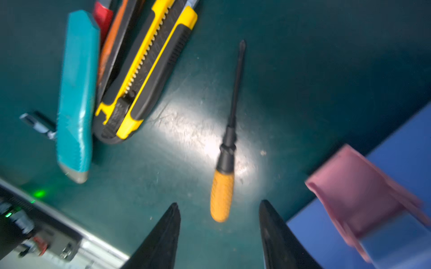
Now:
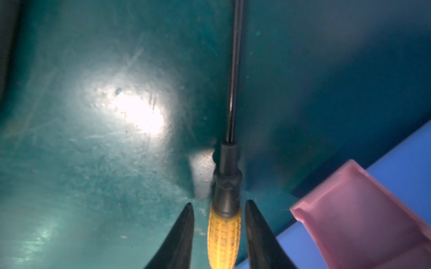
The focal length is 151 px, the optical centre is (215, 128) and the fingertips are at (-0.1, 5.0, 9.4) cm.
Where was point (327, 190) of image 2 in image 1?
[330, 167]
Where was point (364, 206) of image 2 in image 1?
[357, 176]
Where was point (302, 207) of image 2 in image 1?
[314, 181]
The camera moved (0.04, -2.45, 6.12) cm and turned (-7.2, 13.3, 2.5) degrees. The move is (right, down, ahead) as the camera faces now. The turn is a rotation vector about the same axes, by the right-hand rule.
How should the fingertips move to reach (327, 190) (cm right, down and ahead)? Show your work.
In image 1: (330, 167)
Lens distortion: small
Without the rotation = (330, 167) rotated by (7.2, -13.3, -2.5) degrees = (281, 140)
Disparity in y = 140 - 190 = -50 px
Pixels from centre = 140 - 128 = 12 px
Depth = (focal length × move down - pixels from centre × move ahead) / disparity = (151 × (-2.45) - 12 × 6.12) / (-50) = (-369.95 - 73.44) / (-50) = -443.39 / (-50) = 8.9 cm
Right of the camera = (x - centre x) × depth / focal length = (327 - 215) × 8.9 / 151 = 6.6 cm
Down from the camera = (y - centre y) × depth / focal length = (190 - 128) × 8.9 / 151 = 3.7 cm
From the fingertips = (right, down, depth) - fingertips = (6.6, 3.7, 8.9) - (-0.1, 5.0, 9.4) = (6.7, -1.3, -0.5) cm
Between the fingers? no
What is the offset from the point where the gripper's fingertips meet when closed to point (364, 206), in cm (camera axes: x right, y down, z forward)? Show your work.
In image 1: (357, 176)
Lens distortion: small
Without the rotation = (357, 176) rotated by (7.2, -13.3, -2.5) degrees = (301, 146)
Disparity in x = 301 - 364 = -63 px
Pixels from centre = 301 - 215 = 86 px
Depth = (focal length × move right - pixels from centre × move ahead) / disparity = (151 × 0.04 - 86 × 6.12) / (-63) = (6.04 - 526.32) / (-63) = -520.28 / (-63) = 8.3 cm
Right of the camera ≈ 8.2 cm
Down from the camera ≈ 4.0 cm
From the fingertips = (right, down, depth) - fingertips = (8.2, 4.0, 8.3) - (-0.1, 5.0, 9.4) = (8.3, -1.0, -1.1) cm
Between the fingers? no
